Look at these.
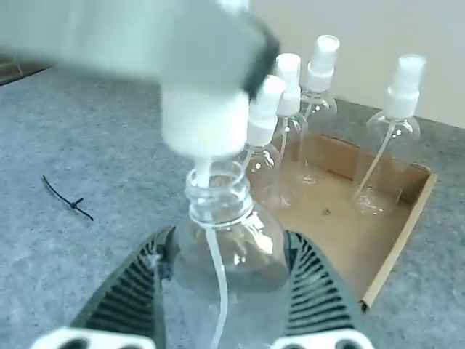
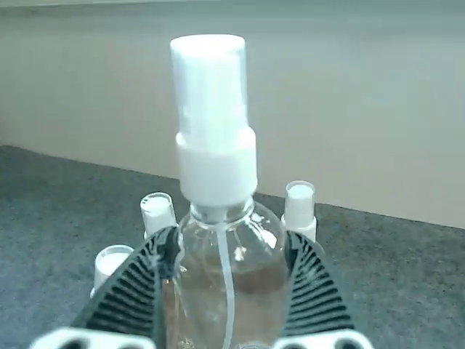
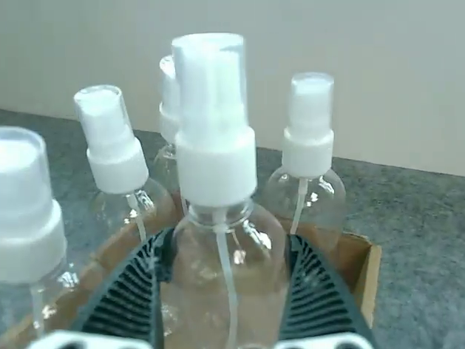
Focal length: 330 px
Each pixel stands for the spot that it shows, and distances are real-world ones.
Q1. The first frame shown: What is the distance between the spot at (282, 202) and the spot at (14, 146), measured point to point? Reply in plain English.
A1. My estimate is 35.5 centimetres.

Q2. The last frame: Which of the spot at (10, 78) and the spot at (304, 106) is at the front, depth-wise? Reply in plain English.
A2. It looks like the spot at (304, 106) is nearer.

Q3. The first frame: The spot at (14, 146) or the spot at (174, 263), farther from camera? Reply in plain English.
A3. The spot at (14, 146) is further.

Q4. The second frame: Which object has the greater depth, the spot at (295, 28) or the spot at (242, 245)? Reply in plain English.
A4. the spot at (295, 28)

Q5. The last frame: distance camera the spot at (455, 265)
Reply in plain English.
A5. The camera is 22.8 centimetres from the spot at (455, 265).

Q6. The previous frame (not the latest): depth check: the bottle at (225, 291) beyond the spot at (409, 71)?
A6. No.

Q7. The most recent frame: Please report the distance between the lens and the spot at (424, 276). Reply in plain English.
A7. It's 22.2 centimetres away.

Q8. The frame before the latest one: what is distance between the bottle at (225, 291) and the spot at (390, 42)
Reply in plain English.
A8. It comes to 30.5 centimetres.

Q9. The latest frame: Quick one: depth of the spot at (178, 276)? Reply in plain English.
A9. Approximately 10.7 centimetres.

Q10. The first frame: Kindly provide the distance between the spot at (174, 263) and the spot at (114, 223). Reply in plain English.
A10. Looks like 22.7 centimetres.

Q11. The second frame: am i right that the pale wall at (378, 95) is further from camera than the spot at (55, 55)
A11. No.

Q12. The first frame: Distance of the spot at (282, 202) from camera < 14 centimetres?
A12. No.

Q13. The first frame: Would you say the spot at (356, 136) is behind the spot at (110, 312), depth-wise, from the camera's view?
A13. Yes.

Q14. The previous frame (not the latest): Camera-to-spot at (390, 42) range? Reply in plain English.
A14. 31.5 centimetres.

